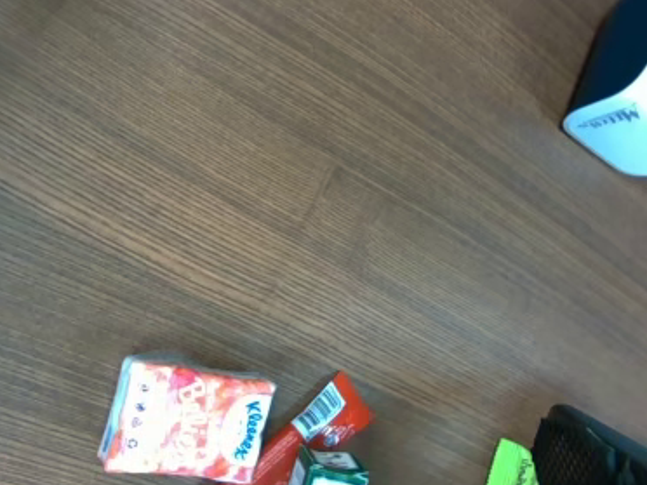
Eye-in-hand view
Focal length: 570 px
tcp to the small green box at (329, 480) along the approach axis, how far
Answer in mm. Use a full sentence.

Projected onto the approach axis, the distance from the fingertips to the small green box comes to 128 millimeters.

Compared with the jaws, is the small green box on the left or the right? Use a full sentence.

Compared with the jaws, the small green box is off to the right.

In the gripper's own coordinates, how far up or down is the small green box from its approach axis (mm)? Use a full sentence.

In the eye-in-hand camera, the up/down gap between the gripper's aim and the small green box is 160 millimeters down.

